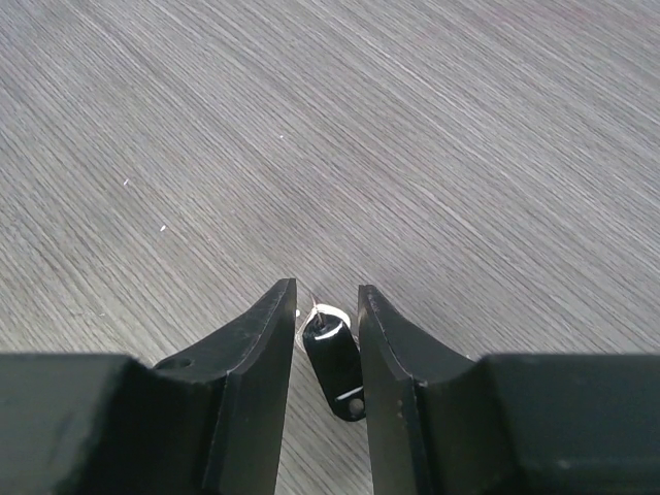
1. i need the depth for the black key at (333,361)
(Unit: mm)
I'd say 177 mm.
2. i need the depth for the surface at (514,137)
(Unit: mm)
I'd say 216 mm.
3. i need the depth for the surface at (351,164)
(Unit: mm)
I'd say 212 mm.
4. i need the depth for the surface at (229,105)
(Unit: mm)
I'd say 223 mm.
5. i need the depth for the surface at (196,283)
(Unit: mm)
I'd say 194 mm.
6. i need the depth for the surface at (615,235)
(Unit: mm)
I'd say 199 mm.
